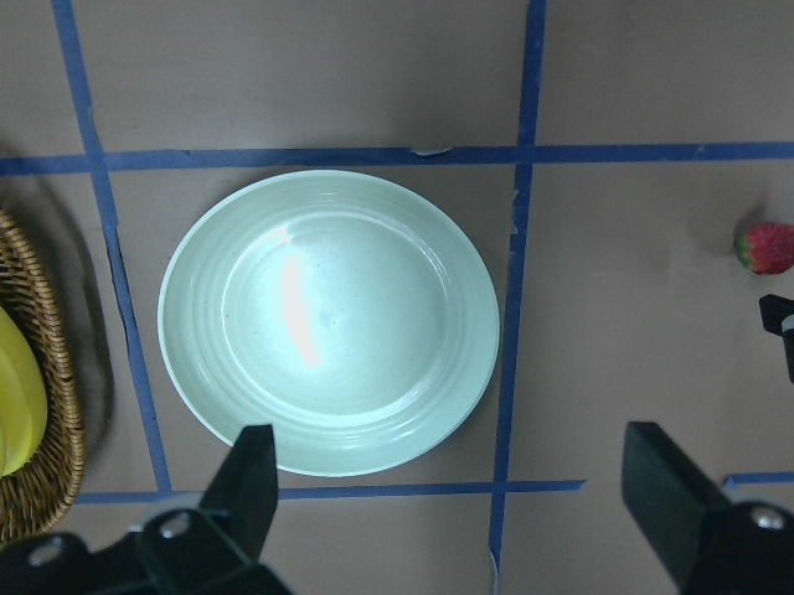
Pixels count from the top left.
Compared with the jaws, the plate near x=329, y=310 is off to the left.
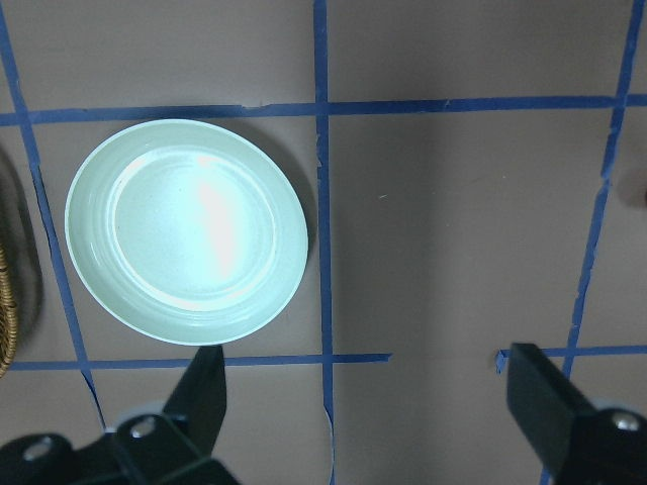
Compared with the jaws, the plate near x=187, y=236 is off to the left.
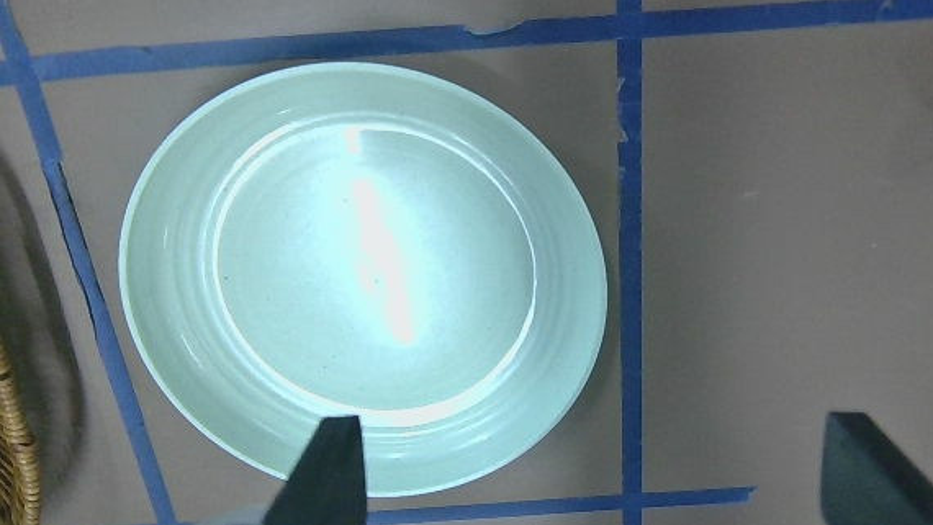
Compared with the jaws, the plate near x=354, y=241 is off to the left.
